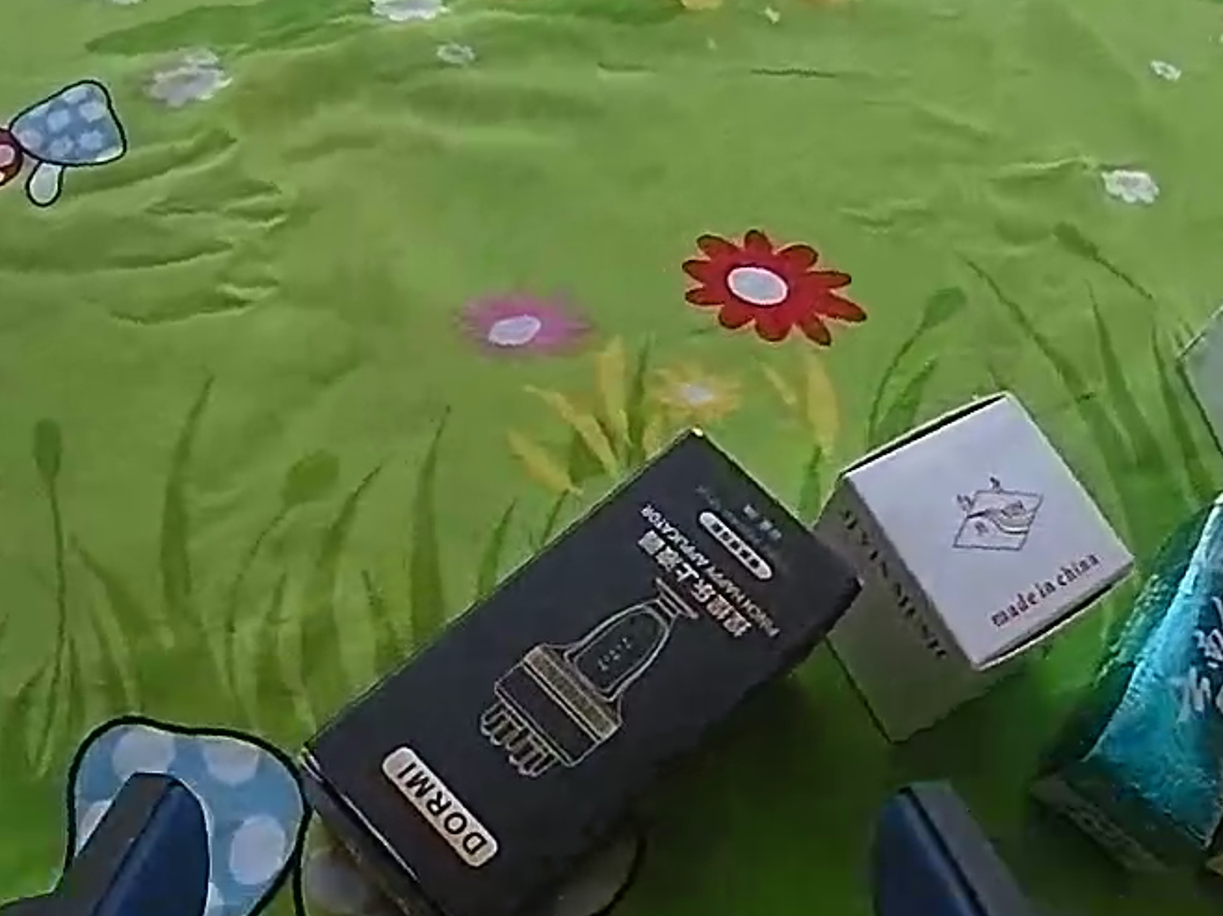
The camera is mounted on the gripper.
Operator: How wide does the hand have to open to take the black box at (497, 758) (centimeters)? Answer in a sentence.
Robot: The real width of the black box at (497, 758) is roughly 3.5 cm.
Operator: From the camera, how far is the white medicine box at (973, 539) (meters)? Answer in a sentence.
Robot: Looking through the camera, the white medicine box at (973, 539) is about 0.178 m away.
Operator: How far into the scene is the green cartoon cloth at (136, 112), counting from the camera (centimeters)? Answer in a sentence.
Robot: Along the camera's viewing axis, the green cartoon cloth at (136, 112) is 26.5 cm out.
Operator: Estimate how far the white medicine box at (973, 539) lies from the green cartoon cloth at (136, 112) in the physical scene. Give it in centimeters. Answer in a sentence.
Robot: Between the green cartoon cloth at (136, 112) and the white medicine box at (973, 539), the distance is 21.8 cm.
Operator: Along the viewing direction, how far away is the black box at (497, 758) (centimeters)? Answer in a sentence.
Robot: From where the picture was taken, the black box at (497, 758) is about 15.6 cm away.
